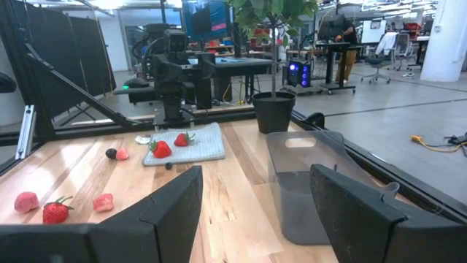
**Question:** Relative to my fingertips, how far to the side is the strawberry at (54, 212)?
A: right 27 centimeters B: left 27 centimeters
**Answer:** B

**Question:** How far ahead of the fingertips, in the direction they point, is the strawberry at (54, 212)?
A: 65 centimeters B: 18 centimeters C: 28 centimeters D: 42 centimeters
**Answer:** B

**Question:** Please tell me how far I should go up or down in the gripper's frame to center on the strawberry at (54, 212).
A: up 17 centimeters B: down 17 centimeters
**Answer:** B

